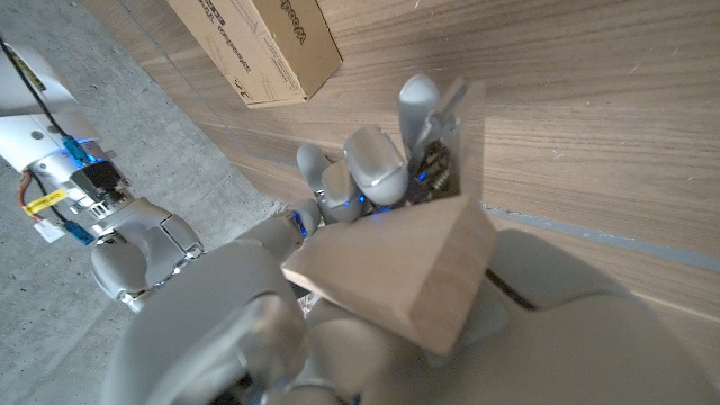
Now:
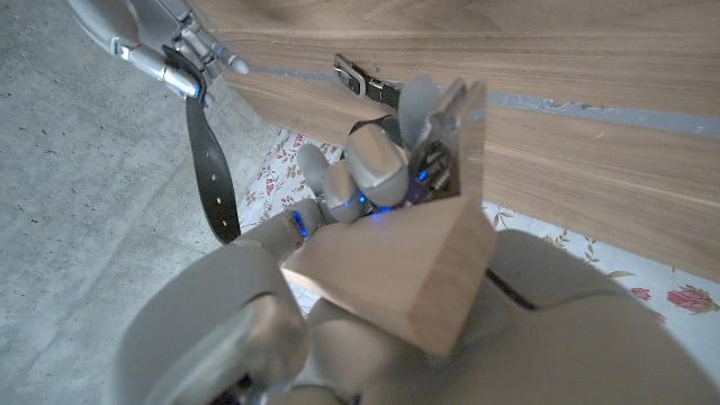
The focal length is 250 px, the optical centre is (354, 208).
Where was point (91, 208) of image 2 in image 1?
[82, 276]
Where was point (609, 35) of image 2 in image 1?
[507, 170]
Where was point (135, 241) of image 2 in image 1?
[118, 309]
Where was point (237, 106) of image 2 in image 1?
[236, 180]
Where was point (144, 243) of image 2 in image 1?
[127, 311]
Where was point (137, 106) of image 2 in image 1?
[146, 182]
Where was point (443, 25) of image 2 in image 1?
hidden
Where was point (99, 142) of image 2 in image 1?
hidden
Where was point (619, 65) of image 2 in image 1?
[520, 188]
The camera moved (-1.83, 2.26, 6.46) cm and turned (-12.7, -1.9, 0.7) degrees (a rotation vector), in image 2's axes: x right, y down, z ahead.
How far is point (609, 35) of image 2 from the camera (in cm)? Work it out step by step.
Match in image 1: (507, 170)
Lens distortion: small, but non-square pixels can throw off triangulation
Depth ≈ 19.7 cm
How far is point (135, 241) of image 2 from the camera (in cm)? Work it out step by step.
Match in image 1: (118, 309)
Lens distortion: small, but non-square pixels can throw off triangulation
Depth ≈ 77.3 cm
